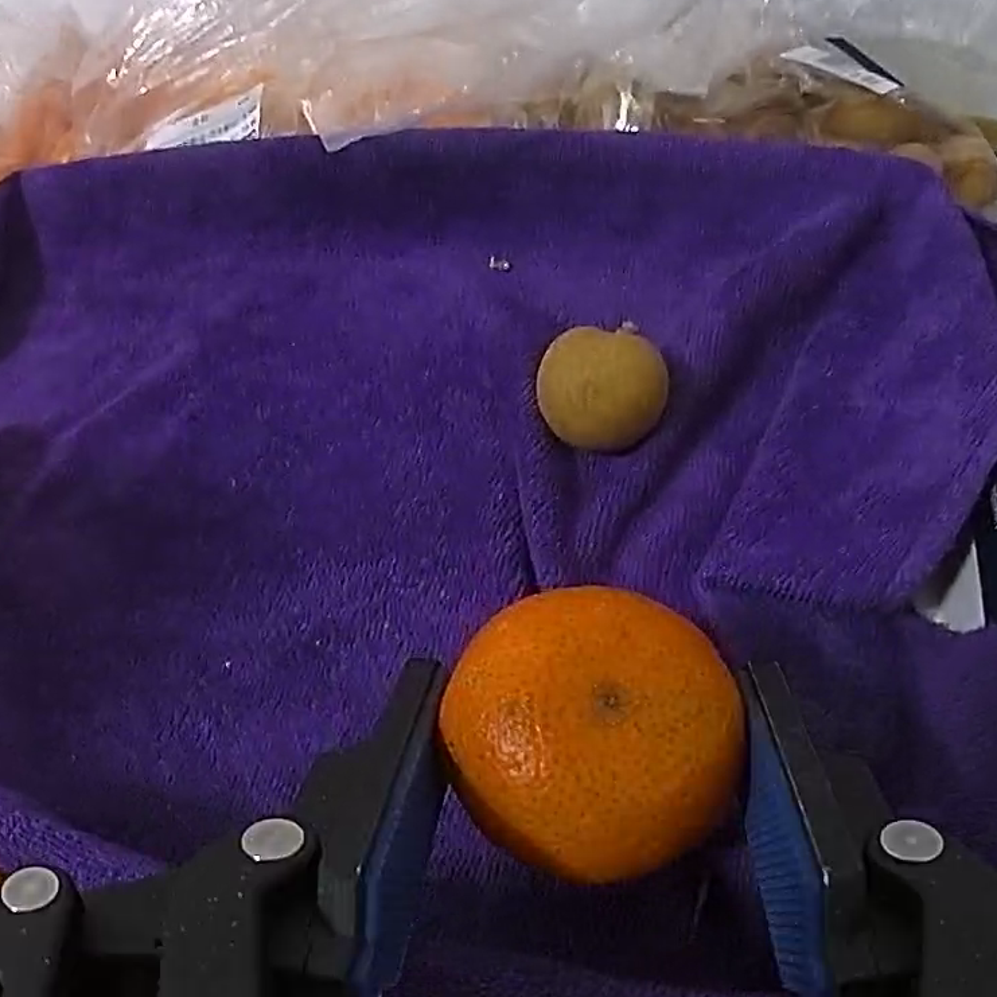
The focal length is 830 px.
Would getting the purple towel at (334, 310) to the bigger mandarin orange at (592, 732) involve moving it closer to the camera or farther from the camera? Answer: Closer
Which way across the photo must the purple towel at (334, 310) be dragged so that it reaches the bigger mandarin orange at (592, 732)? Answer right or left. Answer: Right
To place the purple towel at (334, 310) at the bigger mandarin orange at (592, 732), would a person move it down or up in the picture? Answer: Down
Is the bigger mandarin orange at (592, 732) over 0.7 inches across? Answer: Yes
